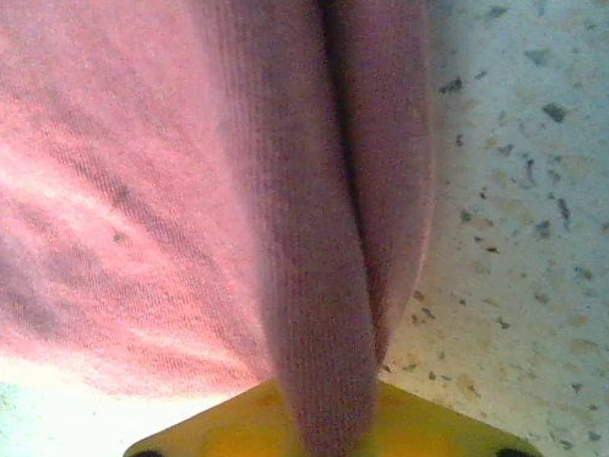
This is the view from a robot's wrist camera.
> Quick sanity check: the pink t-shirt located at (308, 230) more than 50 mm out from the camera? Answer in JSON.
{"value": true}
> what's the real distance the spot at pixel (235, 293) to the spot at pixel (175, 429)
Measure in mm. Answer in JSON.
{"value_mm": 35}
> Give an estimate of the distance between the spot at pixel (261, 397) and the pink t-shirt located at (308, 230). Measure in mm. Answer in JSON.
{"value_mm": 31}
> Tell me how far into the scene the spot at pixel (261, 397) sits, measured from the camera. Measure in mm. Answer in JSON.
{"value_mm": 80}
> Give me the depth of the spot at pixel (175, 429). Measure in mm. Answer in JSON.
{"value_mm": 71}
